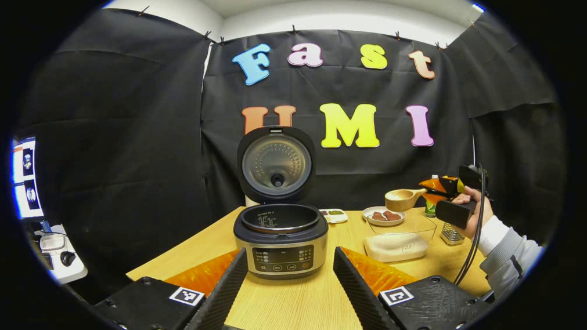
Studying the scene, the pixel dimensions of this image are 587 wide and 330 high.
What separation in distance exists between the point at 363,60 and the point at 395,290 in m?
1.277

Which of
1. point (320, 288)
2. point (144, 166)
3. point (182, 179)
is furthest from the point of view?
point (182, 179)

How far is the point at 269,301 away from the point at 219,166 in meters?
0.895

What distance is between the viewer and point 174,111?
2.707ft

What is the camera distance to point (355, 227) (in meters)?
0.653

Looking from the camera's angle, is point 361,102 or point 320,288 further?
point 361,102

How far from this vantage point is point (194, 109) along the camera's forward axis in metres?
0.946

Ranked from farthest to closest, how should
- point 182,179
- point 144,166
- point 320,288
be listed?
1. point 182,179
2. point 144,166
3. point 320,288

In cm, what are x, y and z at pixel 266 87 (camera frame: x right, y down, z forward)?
(-16.2, -52.2, 99.9)

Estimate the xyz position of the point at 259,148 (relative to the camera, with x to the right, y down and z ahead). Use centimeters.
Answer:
(-9.1, -4.9, 48.6)

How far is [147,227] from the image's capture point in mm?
645

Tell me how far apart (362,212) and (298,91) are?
0.810 meters

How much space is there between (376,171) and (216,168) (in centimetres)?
91.2

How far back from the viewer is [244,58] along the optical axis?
3.300 feet

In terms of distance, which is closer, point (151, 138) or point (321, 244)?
point (321, 244)

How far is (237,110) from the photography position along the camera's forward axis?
39.39 inches

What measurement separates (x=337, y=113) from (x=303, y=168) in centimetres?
60.1

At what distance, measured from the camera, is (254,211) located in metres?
0.487

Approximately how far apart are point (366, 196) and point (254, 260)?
808 millimetres

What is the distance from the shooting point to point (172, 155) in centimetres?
82.7

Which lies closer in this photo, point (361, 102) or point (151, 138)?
point (151, 138)

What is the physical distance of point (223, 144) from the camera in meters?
0.993

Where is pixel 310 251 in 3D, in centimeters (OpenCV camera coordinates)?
(3.4, 19.6, 33.3)
